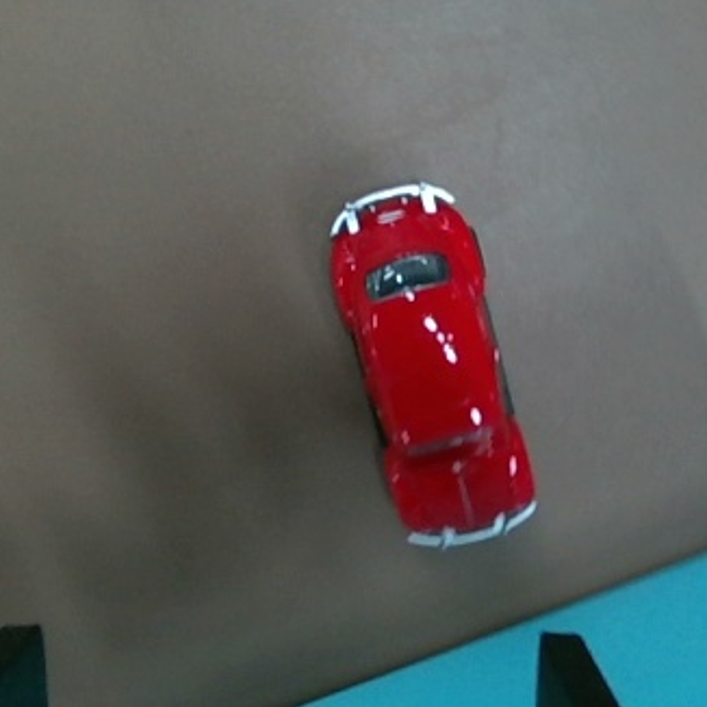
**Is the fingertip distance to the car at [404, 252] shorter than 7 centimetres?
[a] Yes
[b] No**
[b]

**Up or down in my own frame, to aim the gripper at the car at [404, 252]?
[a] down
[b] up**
[b]

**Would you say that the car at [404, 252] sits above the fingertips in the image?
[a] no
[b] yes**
[b]

